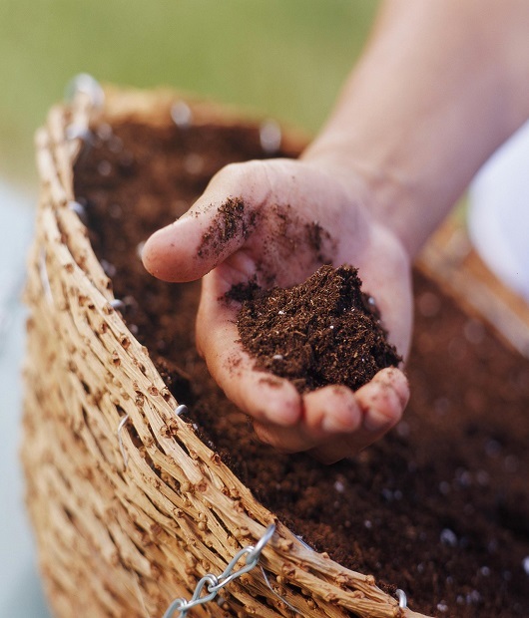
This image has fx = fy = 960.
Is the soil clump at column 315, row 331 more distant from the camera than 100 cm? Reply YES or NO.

NO

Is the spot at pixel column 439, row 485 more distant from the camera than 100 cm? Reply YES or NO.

NO

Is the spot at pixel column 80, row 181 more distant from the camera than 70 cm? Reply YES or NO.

NO

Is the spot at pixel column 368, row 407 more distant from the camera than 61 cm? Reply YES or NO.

NO

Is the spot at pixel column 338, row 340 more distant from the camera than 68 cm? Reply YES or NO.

NO

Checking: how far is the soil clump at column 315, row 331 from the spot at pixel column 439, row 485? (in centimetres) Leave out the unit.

17.8

